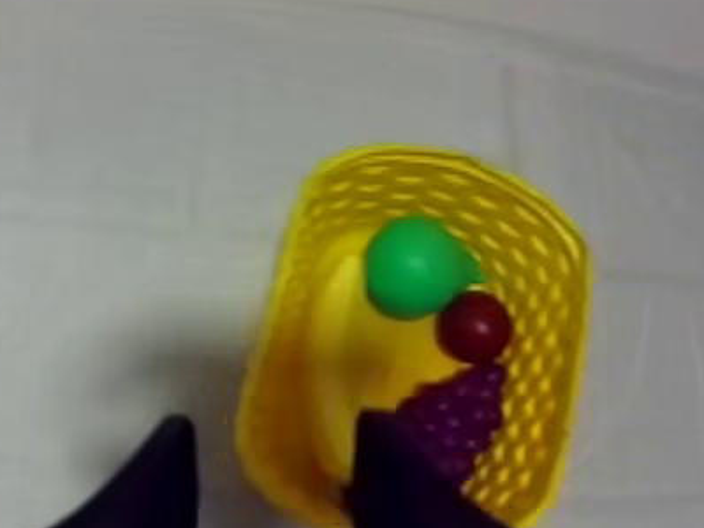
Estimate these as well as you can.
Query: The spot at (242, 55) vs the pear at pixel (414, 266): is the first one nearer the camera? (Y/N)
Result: N
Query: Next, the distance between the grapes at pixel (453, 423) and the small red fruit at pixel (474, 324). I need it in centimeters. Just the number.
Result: 6.2
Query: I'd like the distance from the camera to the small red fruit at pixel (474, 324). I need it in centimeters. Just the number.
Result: 41.9
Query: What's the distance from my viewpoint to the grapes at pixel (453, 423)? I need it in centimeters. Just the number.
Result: 40.7
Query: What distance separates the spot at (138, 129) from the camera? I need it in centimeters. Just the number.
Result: 45.7
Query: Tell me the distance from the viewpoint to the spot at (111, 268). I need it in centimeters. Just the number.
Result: 42.7
